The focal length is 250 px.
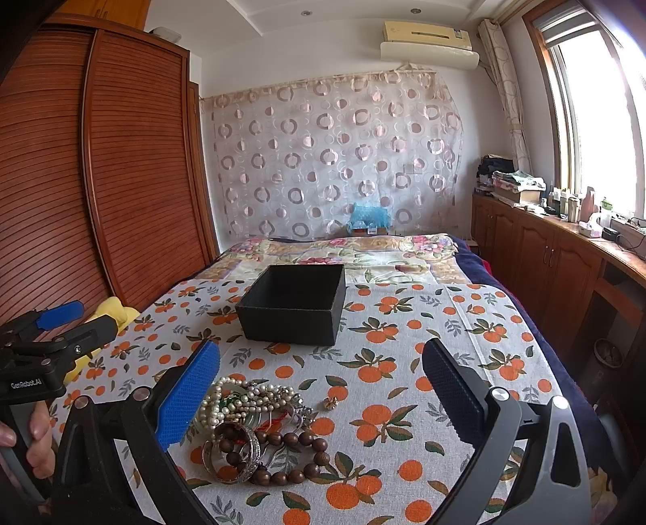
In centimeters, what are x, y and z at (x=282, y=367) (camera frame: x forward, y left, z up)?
(27.9, 4.7, -11.3)

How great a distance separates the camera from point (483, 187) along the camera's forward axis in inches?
67.79

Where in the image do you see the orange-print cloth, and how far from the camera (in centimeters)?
(404, 323), 32.8 centimeters

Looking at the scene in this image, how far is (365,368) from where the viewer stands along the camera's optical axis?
265 millimetres

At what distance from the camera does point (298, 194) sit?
7.004 feet

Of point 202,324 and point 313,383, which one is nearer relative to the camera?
point 313,383

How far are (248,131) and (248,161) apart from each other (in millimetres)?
289

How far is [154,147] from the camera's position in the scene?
2.934 ft

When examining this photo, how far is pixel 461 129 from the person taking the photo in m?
1.65

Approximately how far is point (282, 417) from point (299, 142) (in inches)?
84.37

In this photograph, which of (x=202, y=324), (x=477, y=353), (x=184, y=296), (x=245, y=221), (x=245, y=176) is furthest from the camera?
(x=245, y=221)

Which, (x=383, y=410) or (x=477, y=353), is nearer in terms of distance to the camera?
(x=383, y=410)

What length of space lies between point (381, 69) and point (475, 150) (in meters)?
1.09

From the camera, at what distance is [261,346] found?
1.035 ft

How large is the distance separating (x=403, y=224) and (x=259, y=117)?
1.62 m

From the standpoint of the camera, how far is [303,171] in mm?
2040

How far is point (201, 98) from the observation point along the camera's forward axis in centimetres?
182.1

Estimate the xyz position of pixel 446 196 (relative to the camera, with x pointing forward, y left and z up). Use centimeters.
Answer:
(191.3, -109.4, 66.6)
